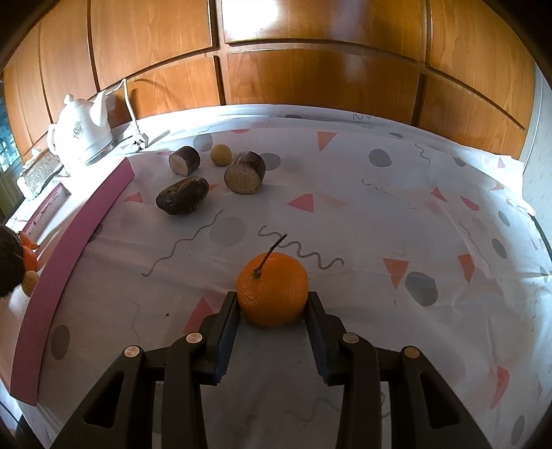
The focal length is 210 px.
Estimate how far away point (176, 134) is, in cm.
33.5
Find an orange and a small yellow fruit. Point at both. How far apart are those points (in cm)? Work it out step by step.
Orange: at (271, 299), depth ≈ 10.0 cm
Small yellow fruit: at (221, 155), depth ≈ 23.1 cm
Gap in the image plane ≈ 14.2 cm
Depth gap = 23.1 - 10.0 = 13.1 cm
Total distance = √(gap in the image plane² + depth gap²) = √(14.2² + 13.1²) = 19.3 cm
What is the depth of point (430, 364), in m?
0.053
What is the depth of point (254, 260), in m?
0.117
